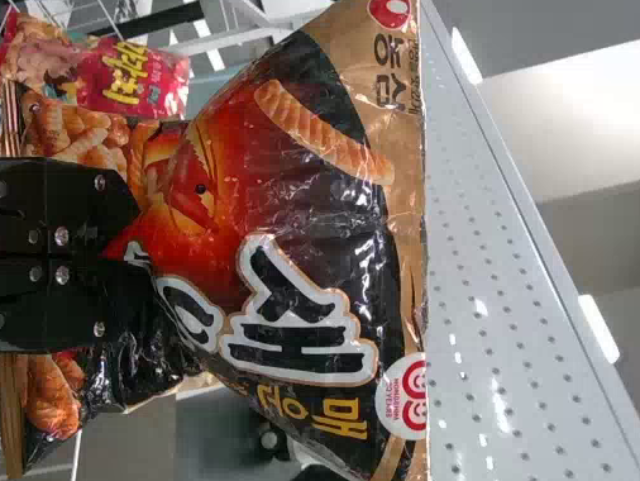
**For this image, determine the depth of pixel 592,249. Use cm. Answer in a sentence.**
Pixel 592,249 has a depth from the camera of 188.5 centimeters.

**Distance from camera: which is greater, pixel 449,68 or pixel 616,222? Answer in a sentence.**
Ranking pixel 449,68 and pixel 616,222 by depth, the farther comes out as pixel 616,222.

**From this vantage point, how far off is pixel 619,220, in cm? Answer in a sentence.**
The range from the camera to pixel 619,220 is 175.1 centimeters.

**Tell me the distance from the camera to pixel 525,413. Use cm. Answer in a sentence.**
The camera's distance to pixel 525,413 comes out to 36.3 centimeters.

